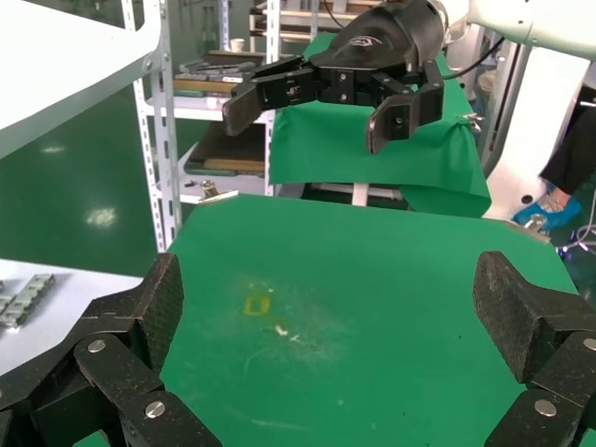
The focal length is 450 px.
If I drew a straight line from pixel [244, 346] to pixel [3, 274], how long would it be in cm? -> 47.7
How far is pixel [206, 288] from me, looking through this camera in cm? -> 77.4
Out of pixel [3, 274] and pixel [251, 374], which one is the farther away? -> pixel [3, 274]
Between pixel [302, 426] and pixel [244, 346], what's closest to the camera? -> pixel [302, 426]
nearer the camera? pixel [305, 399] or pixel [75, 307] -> pixel [305, 399]
